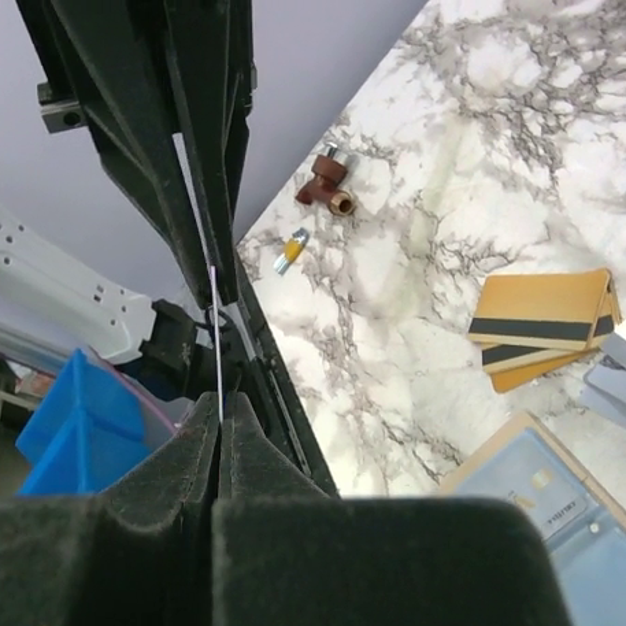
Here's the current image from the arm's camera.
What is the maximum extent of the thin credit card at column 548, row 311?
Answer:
0.083 m
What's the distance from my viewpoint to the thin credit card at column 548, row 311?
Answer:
0.356 m
